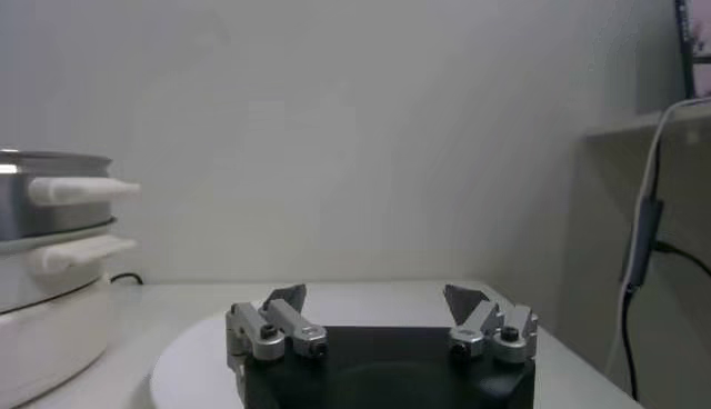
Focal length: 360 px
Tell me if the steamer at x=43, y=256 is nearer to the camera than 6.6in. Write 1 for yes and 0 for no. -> 0
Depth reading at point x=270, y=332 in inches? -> 5.7
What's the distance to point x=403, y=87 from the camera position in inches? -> 26.6
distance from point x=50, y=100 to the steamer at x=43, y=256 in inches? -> 19.2
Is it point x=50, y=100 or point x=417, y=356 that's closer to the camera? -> point x=417, y=356
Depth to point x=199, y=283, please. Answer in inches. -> 27.1
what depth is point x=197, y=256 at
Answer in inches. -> 27.0
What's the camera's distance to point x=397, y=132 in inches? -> 27.0
